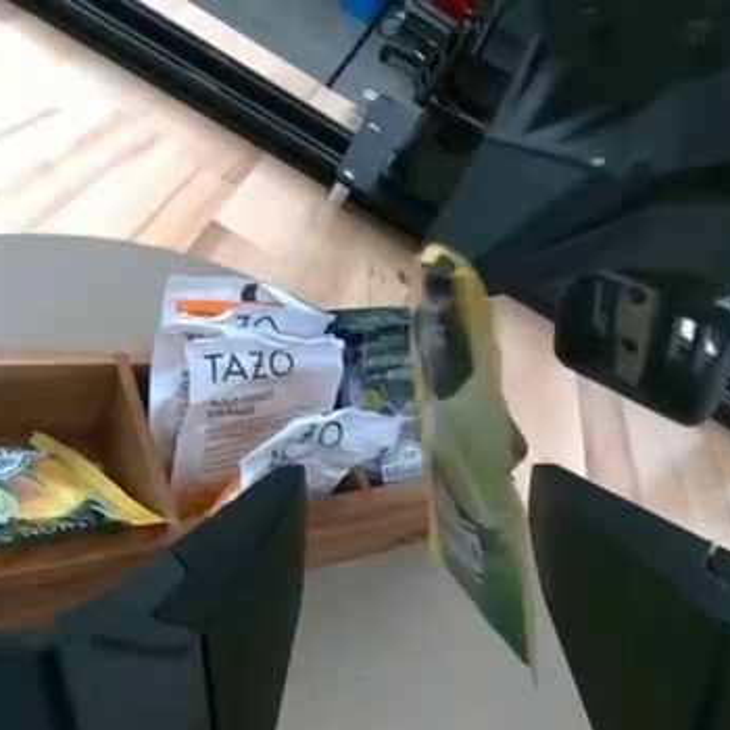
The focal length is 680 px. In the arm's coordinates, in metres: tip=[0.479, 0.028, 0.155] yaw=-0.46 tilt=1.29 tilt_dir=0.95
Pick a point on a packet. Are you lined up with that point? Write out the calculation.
Packet: at (474, 470)
Spot straight below the gripper: below the picture
Error right in the picture ≈ 0.009 m
Error up in the picture ≈ 0.008 m
Picture right, in the arm's axes = (cos(yaw), sin(yaw)) = (cos(-0.46), sin(-0.46)) = (0.896, -0.444)
Picture up, in the arm's axes = (-sin(yaw), cos(yaw)) = (0.444, 0.896)
Move = error right × picture right + error up × picture up = 0.009 × (0.896, -0.444) + 0.008 × (0.444, 0.896) = (0.012, 0.003) m
Goal = tip + move = (0.479, 0.028) + (0.012, 0.003) = (0.491, 0.031) m
Length of the move = √(0.012² + 0.003²) = 0.012 m
Lined up (within 0.02 m)? 0.012 < 0.02, so yes
